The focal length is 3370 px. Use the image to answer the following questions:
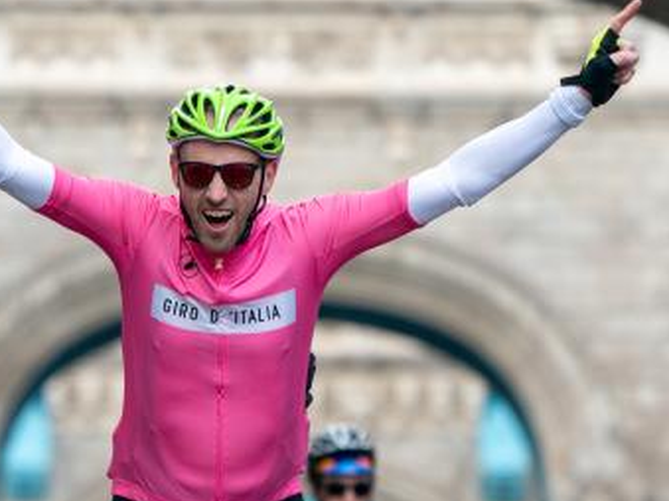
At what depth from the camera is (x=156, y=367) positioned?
7.70 m

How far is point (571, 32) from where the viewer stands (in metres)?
34.9

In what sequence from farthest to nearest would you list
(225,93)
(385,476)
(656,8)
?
(385,476) → (656,8) → (225,93)

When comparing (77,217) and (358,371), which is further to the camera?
(358,371)

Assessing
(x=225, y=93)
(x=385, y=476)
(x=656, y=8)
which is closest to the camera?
(x=225, y=93)

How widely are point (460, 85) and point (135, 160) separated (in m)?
3.51

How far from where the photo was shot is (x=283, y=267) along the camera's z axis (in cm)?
778

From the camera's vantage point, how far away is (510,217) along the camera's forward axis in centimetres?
3542

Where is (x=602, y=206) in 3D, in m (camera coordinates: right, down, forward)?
(2.82, -0.47, 35.57)

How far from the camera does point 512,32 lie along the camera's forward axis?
117 feet

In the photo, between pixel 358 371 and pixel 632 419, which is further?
pixel 358 371

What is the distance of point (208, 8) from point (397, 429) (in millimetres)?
15836

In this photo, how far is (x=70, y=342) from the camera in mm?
34928

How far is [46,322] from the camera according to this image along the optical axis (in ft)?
114

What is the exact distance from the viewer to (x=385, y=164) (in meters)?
35.3

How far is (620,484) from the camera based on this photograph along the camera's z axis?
34457 mm

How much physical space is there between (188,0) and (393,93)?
2.37 metres

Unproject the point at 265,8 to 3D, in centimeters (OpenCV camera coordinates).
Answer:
(-73, -255, 3555)

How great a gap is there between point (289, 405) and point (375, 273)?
88.3ft

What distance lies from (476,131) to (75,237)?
4322 millimetres

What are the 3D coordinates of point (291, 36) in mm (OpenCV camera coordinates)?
(-458, -2258, 35584)

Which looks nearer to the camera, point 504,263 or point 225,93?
point 225,93

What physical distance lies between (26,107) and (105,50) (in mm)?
1068
